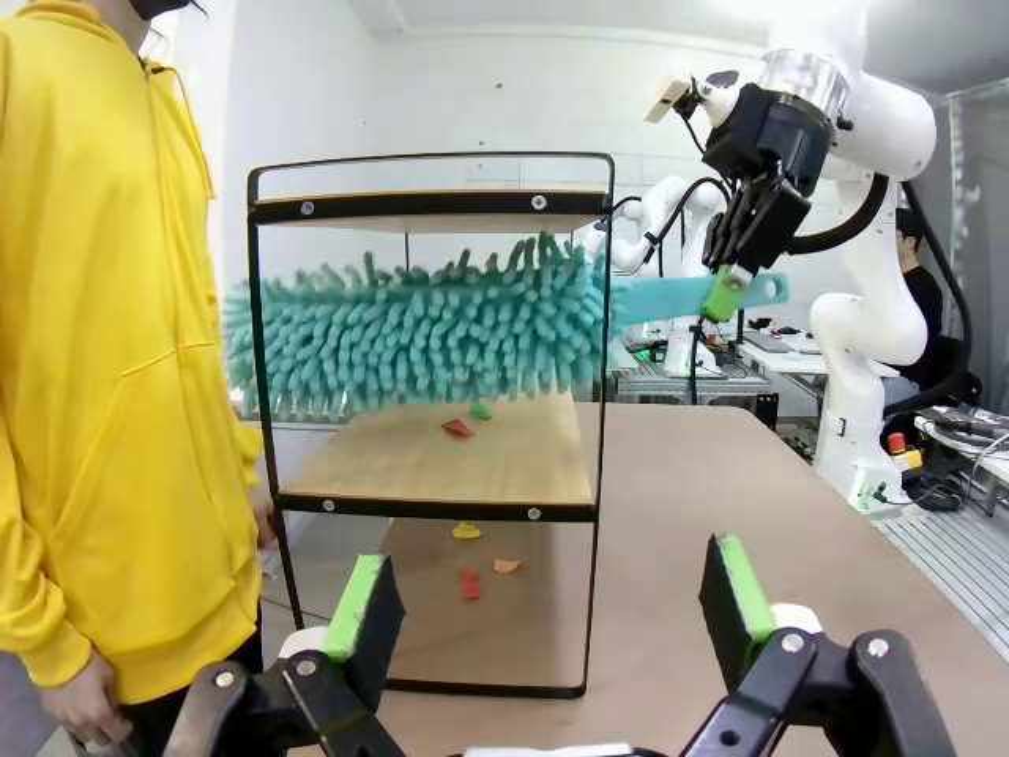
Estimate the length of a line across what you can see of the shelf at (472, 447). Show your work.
Actual size ≈ 19.5 cm
Edges: (323, 447), (582, 447)
Size in pixels = 582 - 323 = 259 px
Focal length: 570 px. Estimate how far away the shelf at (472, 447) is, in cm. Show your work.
Depth = focal length × actual size / size in pixels = 570 × 19.5 / 259 = 42.9 cm
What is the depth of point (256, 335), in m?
0.31
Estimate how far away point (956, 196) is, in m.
2.71
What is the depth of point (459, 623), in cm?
46.3
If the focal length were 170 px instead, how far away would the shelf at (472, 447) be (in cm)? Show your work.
Depth = focal length × actual size / size in pixels = 170 × 19.5 / 259 = 12.8 cm
